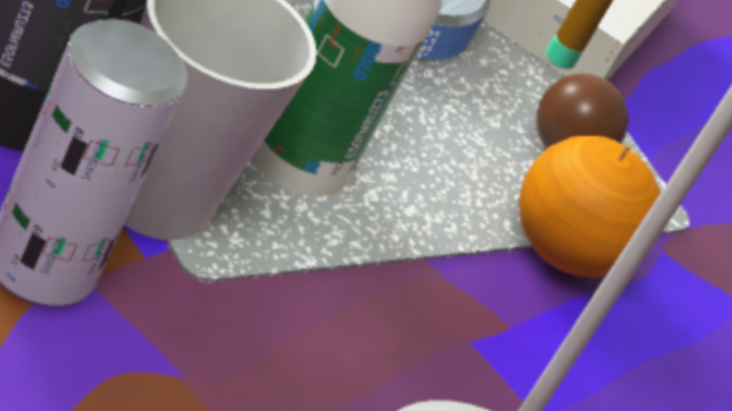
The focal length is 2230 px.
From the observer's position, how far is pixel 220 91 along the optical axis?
0.990m

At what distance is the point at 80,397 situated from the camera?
976 mm

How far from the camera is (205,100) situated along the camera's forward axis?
995mm

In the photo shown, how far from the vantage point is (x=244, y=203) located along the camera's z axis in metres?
1.108

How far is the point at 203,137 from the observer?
1012mm

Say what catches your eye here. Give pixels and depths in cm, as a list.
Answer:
- can (85, 161): 94.6 cm

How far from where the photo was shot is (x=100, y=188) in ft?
3.138

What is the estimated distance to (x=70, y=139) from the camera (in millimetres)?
942

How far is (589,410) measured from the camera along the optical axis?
1.103 metres
